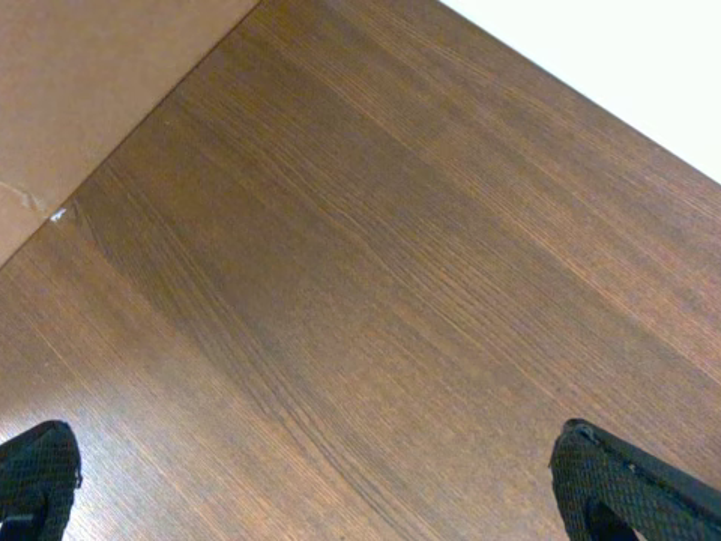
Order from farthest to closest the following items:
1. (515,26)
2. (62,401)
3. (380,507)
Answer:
1. (515,26)
2. (62,401)
3. (380,507)

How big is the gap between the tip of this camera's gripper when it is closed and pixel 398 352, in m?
0.350

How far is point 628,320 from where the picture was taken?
0.438 m

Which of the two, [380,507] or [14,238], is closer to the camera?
[380,507]

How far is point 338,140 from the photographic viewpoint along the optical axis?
490 mm

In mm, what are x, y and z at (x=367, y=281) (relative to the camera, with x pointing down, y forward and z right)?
(10, 456, 5)

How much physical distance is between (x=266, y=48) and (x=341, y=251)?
24.2 centimetres

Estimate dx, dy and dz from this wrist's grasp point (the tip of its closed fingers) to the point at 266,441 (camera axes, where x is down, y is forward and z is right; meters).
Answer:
(0.118, 0.333, -0.076)

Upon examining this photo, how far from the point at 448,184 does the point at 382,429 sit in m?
0.234

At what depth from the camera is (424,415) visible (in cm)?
42.7

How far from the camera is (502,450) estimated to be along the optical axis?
0.418 metres

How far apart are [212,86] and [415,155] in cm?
23.0

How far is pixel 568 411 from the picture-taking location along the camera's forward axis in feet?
1.389

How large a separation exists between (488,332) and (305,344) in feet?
0.537

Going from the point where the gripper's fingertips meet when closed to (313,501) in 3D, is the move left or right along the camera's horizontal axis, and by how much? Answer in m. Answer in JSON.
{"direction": "left", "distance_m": 0.033}

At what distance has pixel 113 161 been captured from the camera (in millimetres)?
496

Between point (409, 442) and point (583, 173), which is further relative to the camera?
point (583, 173)

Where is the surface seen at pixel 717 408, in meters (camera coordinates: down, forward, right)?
(0.113, 0.420, 0.291)

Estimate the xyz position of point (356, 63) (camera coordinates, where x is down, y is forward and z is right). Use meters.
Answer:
(-0.215, 0.508, -0.005)

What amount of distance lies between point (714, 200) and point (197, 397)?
500 mm

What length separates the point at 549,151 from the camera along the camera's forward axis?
1.564 ft

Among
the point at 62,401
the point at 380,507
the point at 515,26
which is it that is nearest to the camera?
the point at 380,507

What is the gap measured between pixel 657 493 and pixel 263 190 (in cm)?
44.7

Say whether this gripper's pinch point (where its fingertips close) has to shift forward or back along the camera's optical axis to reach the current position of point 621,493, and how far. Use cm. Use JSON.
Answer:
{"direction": "back", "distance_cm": 1.7}

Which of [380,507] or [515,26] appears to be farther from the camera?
[515,26]

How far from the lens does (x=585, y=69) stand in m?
0.465

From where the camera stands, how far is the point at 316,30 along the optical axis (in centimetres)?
52.0
